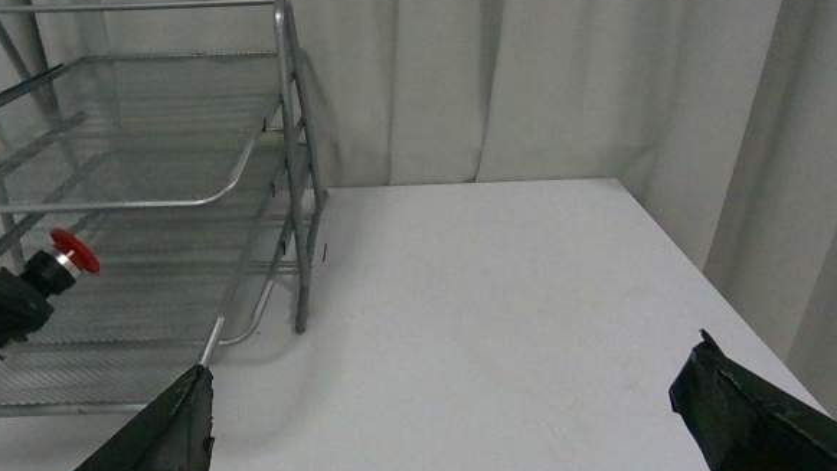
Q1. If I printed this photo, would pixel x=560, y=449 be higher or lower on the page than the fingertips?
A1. lower

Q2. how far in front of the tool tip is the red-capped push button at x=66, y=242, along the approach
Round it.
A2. 25 centimetres

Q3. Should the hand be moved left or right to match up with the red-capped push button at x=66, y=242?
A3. left

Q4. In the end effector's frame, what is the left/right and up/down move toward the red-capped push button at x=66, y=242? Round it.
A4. left 21 centimetres, down 12 centimetres

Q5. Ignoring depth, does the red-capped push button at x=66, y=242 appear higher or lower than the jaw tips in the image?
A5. higher

